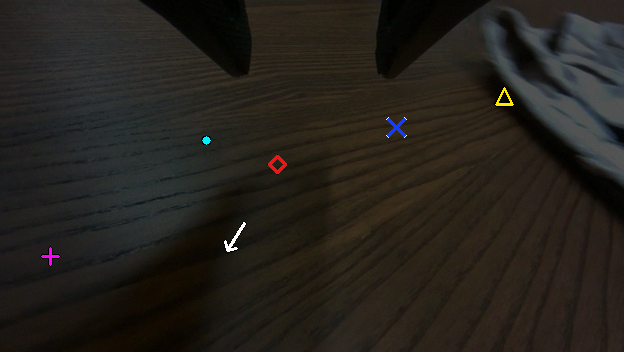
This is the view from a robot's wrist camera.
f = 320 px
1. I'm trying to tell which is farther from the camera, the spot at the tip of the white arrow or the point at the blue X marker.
The point at the blue X marker is farther.
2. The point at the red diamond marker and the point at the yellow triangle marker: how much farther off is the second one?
Depth difference is 13.3 cm.
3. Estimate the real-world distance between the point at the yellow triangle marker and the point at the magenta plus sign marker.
It's about 29.0 cm.
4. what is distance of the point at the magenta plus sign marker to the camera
Looks like 7.4 cm.
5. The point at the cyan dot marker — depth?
Somewhere near 11.5 cm.
